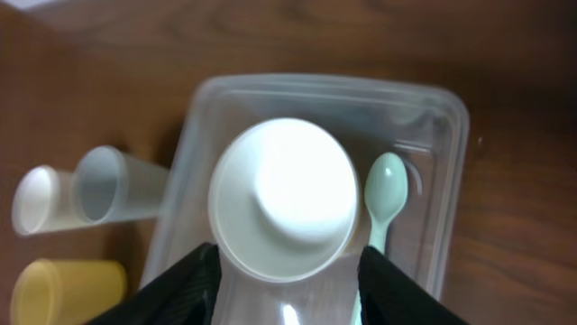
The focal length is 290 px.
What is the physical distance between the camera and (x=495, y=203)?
21.1 cm

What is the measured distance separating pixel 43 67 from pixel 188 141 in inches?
21.92

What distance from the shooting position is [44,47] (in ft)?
1.91

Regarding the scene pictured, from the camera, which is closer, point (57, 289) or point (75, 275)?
point (57, 289)

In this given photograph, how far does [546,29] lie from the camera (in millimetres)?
217

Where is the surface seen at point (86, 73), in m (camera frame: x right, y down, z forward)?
(-0.340, -0.149, 0.493)

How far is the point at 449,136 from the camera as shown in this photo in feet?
0.47

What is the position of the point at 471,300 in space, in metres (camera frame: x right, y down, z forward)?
(0.132, 0.099, 0.207)

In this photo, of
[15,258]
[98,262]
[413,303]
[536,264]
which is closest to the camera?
[413,303]

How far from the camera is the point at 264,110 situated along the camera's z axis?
0.22 metres

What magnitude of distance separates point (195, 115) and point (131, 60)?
11.89 inches

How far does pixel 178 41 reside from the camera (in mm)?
400

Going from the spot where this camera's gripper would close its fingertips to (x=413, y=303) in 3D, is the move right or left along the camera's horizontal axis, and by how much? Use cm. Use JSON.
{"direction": "right", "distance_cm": 2.7}

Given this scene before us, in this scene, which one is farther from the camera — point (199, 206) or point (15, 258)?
point (15, 258)

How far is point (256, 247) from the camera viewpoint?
237mm

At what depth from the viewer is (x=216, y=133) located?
23.4 cm

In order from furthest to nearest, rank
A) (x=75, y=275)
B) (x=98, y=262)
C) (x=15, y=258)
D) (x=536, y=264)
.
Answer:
(x=15, y=258), (x=98, y=262), (x=75, y=275), (x=536, y=264)

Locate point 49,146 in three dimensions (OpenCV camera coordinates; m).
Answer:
(-0.411, -0.025, 0.503)

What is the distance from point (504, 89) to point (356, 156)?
0.12 meters

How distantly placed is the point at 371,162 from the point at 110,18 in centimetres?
50.3

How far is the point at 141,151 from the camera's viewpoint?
39.2 cm

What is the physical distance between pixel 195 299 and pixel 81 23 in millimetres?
641

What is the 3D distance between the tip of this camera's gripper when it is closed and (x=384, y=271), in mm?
32

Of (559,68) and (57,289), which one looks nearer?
(559,68)

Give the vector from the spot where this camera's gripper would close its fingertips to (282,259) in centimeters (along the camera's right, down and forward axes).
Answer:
(-0.2, 4.2, 13.4)

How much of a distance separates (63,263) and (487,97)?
434 millimetres

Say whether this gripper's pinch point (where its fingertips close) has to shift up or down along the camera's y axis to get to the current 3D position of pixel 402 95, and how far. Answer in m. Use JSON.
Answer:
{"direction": "up", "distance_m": 0.070}
